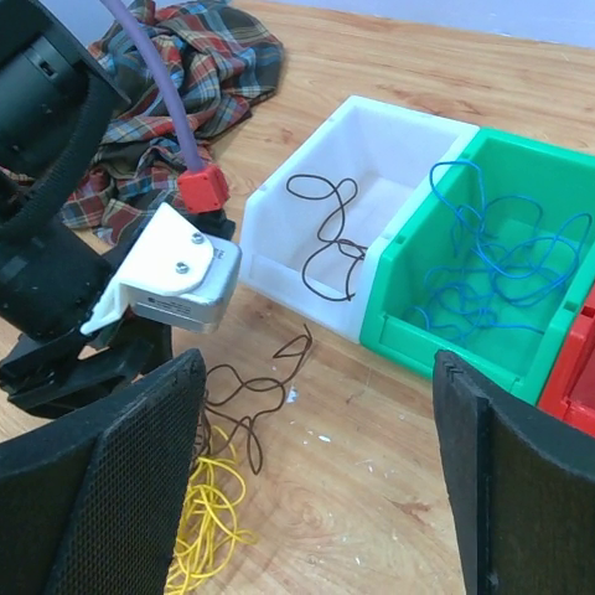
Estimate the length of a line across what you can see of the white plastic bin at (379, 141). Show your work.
Physical span ≈ 18.6 cm
Opposite edges: (284, 304), (396, 105)
Apparent span = √((396 - 284)² + (304 - 105)²) = 228 px
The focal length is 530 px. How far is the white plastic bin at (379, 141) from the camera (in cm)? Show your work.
Depth = focal length × physical span / apparent span = 530 × 18.6 / 228 = 43.2 cm
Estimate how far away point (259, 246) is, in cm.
41.5
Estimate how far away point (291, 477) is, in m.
0.350
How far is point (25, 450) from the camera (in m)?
0.078
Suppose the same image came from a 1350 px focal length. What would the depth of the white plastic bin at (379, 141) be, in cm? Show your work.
Depth = focal length × physical span / apparent span = 1350 × 18.6 / 228 = 110.1 cm
